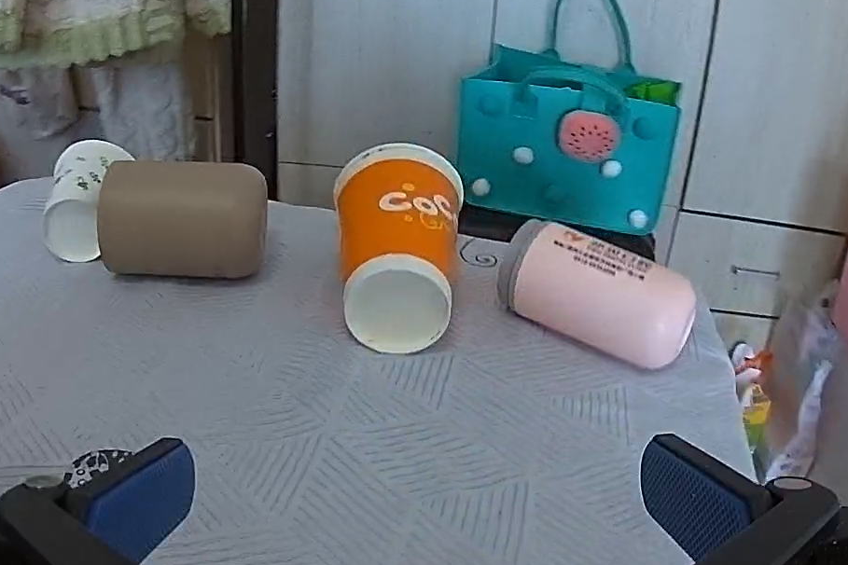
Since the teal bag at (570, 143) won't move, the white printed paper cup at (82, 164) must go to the right in the image to meet it.
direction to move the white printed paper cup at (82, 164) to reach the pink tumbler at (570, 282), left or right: right
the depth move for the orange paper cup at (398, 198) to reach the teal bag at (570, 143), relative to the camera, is farther
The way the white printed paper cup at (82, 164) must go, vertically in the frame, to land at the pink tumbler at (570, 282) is down.
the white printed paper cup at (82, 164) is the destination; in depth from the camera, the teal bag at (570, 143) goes closer
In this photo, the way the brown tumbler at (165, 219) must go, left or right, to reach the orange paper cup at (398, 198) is right.
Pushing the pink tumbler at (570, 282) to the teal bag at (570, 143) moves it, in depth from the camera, farther
